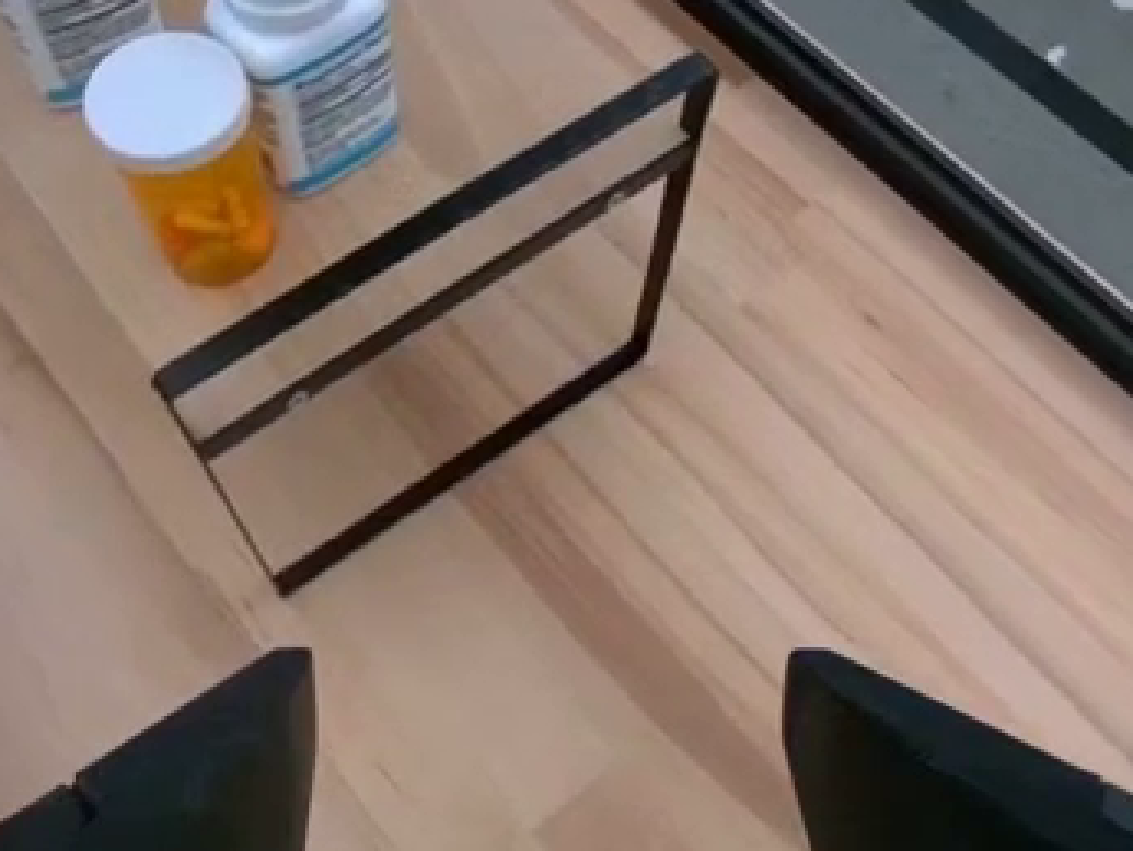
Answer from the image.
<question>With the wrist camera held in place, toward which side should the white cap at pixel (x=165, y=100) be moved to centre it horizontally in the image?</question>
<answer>right</answer>
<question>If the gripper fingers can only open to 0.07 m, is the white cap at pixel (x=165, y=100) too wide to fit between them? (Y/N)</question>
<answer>N</answer>
